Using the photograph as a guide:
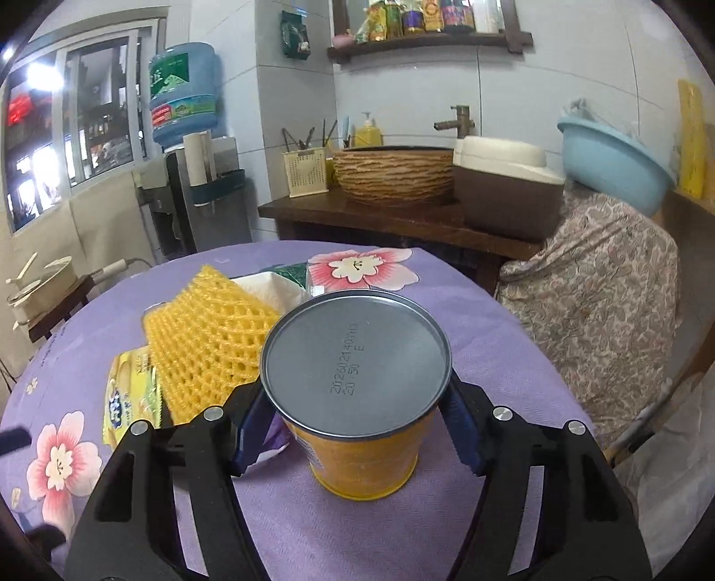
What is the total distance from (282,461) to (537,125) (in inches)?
40.12

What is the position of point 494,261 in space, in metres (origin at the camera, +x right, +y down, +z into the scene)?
(0.286, -0.057, 0.522)

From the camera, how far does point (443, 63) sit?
673 mm

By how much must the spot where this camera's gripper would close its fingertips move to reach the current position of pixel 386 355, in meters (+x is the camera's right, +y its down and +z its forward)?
(0.008, -0.014, -0.039)

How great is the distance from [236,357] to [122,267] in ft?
2.706

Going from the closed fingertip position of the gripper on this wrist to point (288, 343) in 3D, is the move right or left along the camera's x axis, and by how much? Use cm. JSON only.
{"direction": "left", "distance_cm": 2.6}

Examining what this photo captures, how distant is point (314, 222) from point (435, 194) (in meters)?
0.321

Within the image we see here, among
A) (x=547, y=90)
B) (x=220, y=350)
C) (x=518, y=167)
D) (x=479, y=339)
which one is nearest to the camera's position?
(x=220, y=350)

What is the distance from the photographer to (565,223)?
40.5cm

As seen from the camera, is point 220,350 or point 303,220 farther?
point 303,220

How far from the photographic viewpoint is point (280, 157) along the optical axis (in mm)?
831

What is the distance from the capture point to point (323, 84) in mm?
860

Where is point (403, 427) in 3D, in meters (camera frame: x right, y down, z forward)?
(0.013, 0.038, 0.068)

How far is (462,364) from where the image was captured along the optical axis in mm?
209

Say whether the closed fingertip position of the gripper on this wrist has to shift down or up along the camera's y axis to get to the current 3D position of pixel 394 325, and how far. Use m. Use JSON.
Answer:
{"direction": "up", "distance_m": 0.023}

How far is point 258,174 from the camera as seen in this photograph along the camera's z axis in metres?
0.832

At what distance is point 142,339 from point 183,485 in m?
0.208

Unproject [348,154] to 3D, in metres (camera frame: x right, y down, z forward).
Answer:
(-0.023, -0.325, 0.608)

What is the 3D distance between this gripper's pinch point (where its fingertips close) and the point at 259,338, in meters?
0.056

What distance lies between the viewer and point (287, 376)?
8.5 centimetres

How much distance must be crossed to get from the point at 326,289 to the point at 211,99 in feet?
2.990

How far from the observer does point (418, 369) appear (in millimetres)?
84

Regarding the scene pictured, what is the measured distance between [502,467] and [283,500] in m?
0.150

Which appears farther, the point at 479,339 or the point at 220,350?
the point at 479,339

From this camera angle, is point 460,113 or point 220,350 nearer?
point 220,350

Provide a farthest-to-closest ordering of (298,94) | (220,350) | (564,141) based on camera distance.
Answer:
(298,94) > (564,141) > (220,350)

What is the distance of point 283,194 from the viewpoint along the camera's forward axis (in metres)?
0.886
